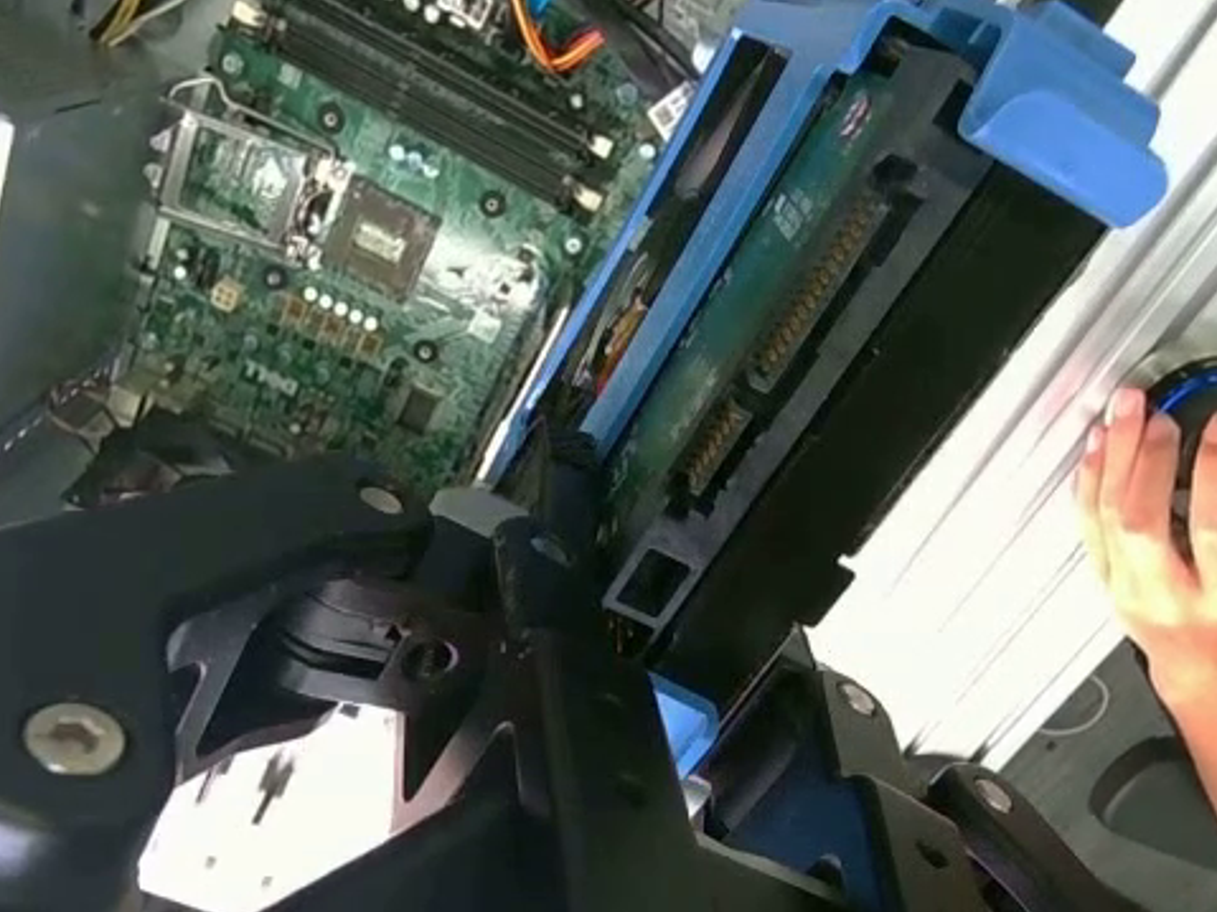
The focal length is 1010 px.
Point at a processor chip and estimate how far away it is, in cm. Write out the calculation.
Position in the image: (379, 237)
Edges: (339, 218), (426, 260)
Size in the image = sqrt((426 - 339)^2 + (260 - 218)^2) = 97 px
Real size: about 4.1 cm
Depth = focal length * real size / size in the image = 1010 * 4.1 / 97 = 42.7 cm
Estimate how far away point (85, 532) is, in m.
0.083
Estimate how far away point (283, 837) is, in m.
0.669
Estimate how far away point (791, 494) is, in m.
0.114
